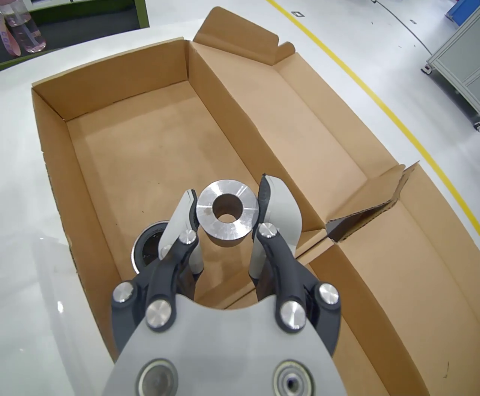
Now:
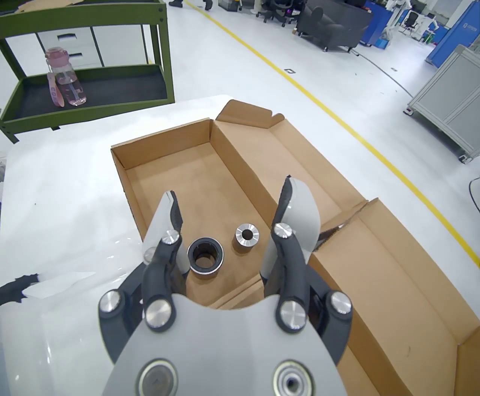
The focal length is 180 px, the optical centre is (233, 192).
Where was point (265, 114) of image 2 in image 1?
[268, 41]
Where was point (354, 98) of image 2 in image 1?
[370, 50]
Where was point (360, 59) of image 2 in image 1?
[378, 6]
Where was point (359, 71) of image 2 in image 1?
[376, 19]
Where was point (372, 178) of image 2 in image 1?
[384, 142]
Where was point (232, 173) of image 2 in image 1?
[220, 124]
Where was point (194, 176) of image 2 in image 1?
[165, 128]
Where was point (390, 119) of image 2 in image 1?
[407, 76]
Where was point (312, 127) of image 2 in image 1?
hidden
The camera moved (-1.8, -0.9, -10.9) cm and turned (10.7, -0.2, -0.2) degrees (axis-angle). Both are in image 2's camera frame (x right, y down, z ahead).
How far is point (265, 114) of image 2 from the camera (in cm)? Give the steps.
Same point in image 1: (268, 41)
Lens distortion: too large to triangulate
Estimated depth: about 47.0 cm
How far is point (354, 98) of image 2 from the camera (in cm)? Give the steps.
Same point in image 1: (370, 50)
Lens distortion: too large to triangulate
Estimated depth: about 207.9 cm
